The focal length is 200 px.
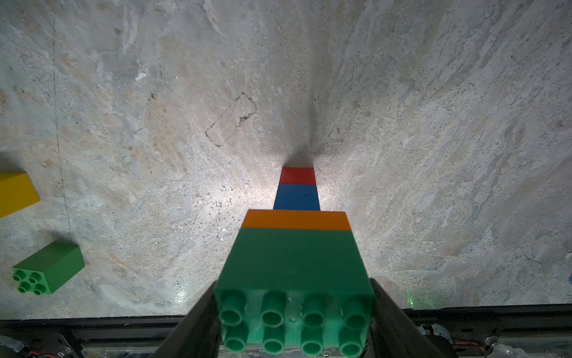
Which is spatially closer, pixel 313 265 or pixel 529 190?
pixel 313 265

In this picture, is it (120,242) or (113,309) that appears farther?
(113,309)

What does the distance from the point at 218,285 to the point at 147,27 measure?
7.72 inches

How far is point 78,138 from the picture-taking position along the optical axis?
19.8 cm

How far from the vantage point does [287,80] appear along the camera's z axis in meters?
0.17

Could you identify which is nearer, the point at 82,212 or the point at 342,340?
the point at 342,340

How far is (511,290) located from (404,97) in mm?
279

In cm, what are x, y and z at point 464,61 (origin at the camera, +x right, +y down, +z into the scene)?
(14.4, -9.0, 16.7)

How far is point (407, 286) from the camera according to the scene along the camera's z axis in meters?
0.26

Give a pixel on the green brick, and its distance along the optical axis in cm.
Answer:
(295,263), 8.7 cm

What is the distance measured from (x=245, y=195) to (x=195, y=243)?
0.292ft

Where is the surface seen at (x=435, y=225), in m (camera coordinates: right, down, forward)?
(0.160, 0.051, 0.224)

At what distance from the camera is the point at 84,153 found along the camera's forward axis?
8.00 inches

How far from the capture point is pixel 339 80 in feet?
0.57

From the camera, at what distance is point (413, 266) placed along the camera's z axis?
24.4 centimetres

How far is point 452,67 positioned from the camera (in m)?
0.17

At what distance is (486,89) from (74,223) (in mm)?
444

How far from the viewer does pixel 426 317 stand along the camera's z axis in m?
0.27
